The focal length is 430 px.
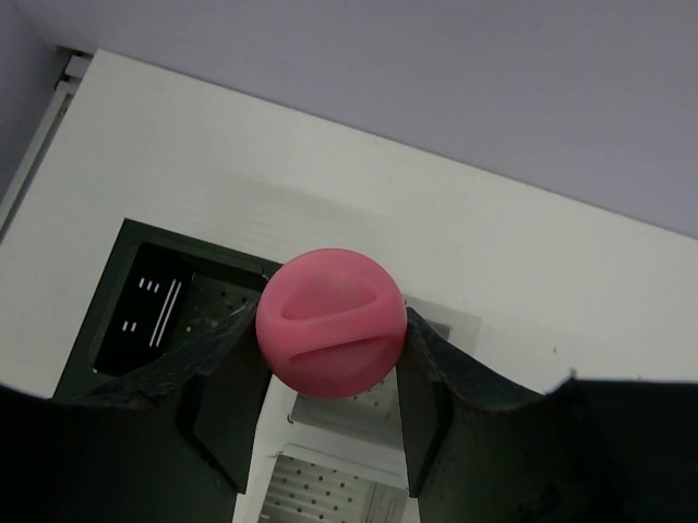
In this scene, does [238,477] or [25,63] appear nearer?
[238,477]

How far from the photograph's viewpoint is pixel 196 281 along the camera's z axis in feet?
1.123

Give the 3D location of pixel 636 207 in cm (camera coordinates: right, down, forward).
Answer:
(26.4, -5.3, 39.0)

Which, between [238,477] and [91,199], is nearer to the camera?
[238,477]

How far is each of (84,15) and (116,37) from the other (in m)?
0.026

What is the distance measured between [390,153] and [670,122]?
0.214 meters

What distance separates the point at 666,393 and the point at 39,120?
533 millimetres

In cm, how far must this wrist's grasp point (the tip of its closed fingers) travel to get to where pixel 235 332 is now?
4.5

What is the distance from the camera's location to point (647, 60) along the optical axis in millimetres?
241

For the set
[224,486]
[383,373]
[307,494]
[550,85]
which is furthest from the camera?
[307,494]

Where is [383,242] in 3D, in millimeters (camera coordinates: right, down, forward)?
(31, -21, 389)

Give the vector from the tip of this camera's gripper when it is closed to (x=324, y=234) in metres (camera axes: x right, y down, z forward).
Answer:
(-0.016, -0.044, 0.237)

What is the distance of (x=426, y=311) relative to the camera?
0.818 ft

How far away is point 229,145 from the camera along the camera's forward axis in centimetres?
39.6

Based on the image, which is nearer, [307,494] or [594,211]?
[307,494]

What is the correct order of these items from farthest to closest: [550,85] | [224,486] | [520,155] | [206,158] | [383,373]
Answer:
[206,158], [520,155], [550,85], [383,373], [224,486]

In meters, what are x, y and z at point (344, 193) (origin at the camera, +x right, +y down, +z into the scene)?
(-0.004, -0.066, 0.395)

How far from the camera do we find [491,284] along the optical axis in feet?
1.272

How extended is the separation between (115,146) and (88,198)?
5.4 cm

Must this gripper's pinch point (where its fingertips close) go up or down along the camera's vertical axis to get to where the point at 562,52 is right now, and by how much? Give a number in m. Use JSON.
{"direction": "up", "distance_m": 0.144}

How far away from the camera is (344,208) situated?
0.392 metres

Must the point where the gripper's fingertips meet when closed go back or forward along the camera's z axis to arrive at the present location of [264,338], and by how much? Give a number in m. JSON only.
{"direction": "back", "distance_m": 0.028}

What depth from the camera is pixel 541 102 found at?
299 millimetres

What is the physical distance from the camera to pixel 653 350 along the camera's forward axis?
0.386m

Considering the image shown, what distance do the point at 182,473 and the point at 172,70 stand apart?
1.394 ft

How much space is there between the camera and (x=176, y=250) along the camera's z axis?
0.243 meters

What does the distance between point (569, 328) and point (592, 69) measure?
0.223 m
